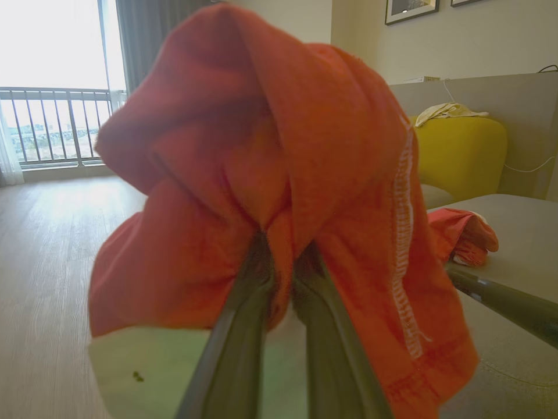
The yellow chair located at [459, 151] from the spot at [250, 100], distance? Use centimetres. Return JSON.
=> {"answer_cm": 143.1}
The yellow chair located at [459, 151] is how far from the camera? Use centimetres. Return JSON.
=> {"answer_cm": 123.7}
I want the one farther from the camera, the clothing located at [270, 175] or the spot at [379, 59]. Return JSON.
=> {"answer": "spot at [379, 59]"}
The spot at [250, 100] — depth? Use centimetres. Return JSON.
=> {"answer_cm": 9.0}
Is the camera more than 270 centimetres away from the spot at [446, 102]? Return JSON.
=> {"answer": false}
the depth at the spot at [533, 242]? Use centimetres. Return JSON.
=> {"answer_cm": 62.9}
